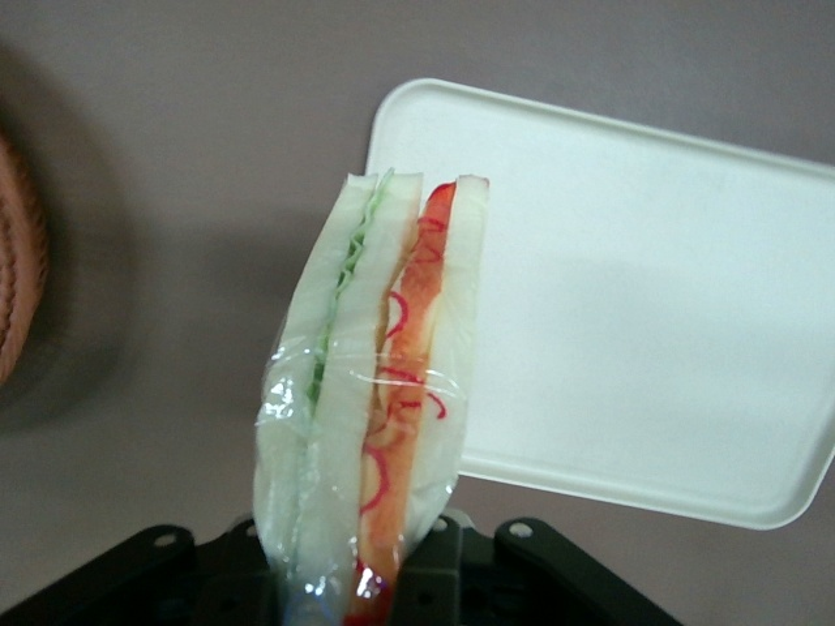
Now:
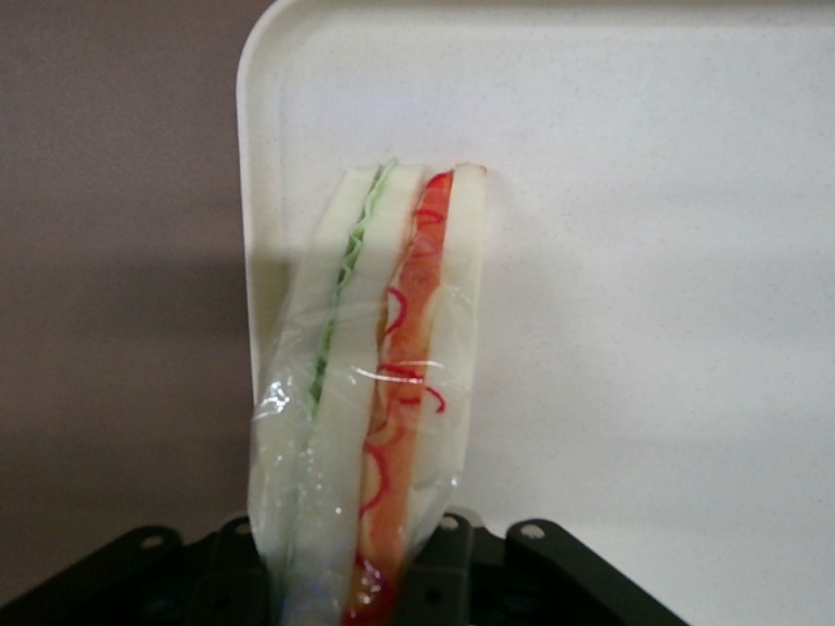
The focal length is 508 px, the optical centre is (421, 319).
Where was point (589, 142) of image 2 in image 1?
[546, 182]
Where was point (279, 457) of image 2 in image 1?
moved
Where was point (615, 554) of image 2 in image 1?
[525, 405]
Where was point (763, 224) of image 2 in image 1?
[623, 239]
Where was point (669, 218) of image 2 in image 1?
[579, 227]
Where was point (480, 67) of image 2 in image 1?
[499, 134]
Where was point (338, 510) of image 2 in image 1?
moved
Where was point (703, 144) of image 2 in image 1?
[601, 193]
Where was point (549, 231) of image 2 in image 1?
[519, 223]
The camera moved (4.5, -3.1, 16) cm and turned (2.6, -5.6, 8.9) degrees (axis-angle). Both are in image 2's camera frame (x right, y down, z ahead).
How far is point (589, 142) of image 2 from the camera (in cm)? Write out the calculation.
Match in image 1: (546, 182)
Lens distortion: small
With the camera's turn undone = (546, 182) rotated by (-2.6, 5.6, -8.9) degrees = (576, 181)
Shift in y = 181 - 142 = 39 px
Pixels from centre = 181 - 319 = -138 px
Depth = (focal length * move down - pixels from centre * move ahead) / shift = (508 * (-3.1) - (-138) * 16) / 39 = (-1574.8 - (-2208)) / 39 = 633.2 / 39 = 16.2 cm
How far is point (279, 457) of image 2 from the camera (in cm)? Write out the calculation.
Match in image 1: it moved, so can't triangulate
Depth ~ 10.9 cm
